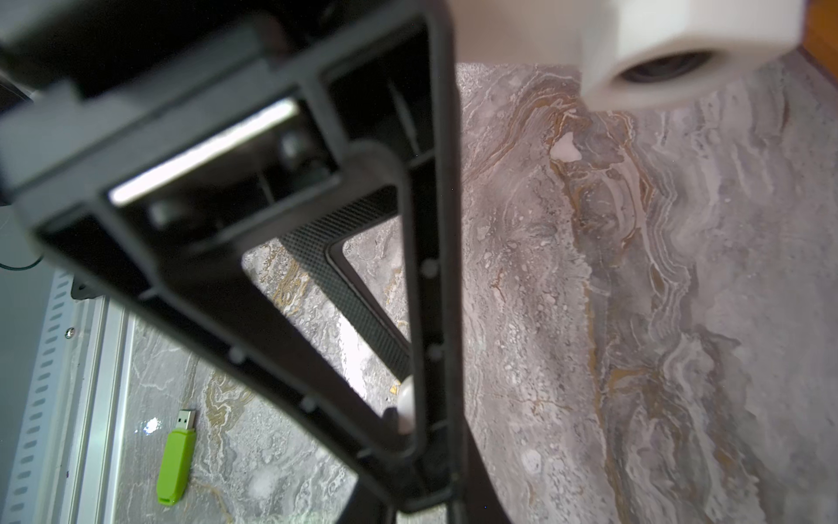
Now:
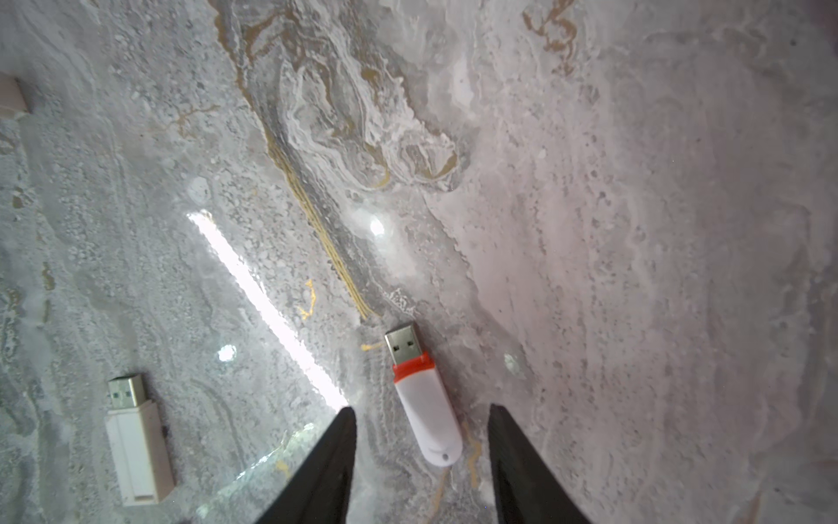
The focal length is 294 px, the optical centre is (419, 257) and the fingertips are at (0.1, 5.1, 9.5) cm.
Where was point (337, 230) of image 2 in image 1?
out of view
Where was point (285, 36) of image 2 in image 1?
[647, 389]
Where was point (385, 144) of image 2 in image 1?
out of view
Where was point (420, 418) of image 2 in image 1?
out of view
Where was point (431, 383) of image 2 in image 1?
out of view
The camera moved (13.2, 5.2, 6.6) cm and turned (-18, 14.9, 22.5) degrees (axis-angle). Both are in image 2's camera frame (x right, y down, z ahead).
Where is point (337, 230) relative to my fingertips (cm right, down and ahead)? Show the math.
Same point in image 1: out of view, so can't triangulate
Depth by eye ≈ 12.1 cm
Right of the camera = (x − centre x) × depth ÷ focal length = (337 − 419) × 12.1 ÷ 294 = -3.4 cm
Down from the camera = (y − centre y) × depth ÷ focal length = (230 − 257) × 12.1 ÷ 294 = -1.1 cm
Offset = (right, down, depth) − fingertips = (-3.4, -1.1, 12.1) − (0.1, 5.1, 9.5) = (-3.5, -6.2, 2.6) cm
Between the fingers? no
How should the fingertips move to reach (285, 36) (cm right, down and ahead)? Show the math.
Same point in image 1: (647, 389)
Lens distortion: small
With the camera's turn undone = (647, 389) rotated by (18, -14.9, -22.5) degrees = (548, 215)
Shift in x = 548 − 285 = 263 px
Pixels from centre = 548 − 419 = 129 px
Depth = (focal length × move right − pixels from centre × move ahead) ÷ shift = (294 × 13.2 − 129 × 6.6) ÷ 263 = (3880.8 − 851.4) ÷ 263 = 3029.4 ÷ 263 = 11.5 cm
Right of the camera ≈ -5.3 cm
Down from the camera ≈ -8.1 cm
Offset = (right, down, depth) − fingertips = (-5.3, -8.1, 11.5) − (0.1, 5.1, 9.5) = (-5.4, -13.2, 2.0) cm
Between the fingers? no
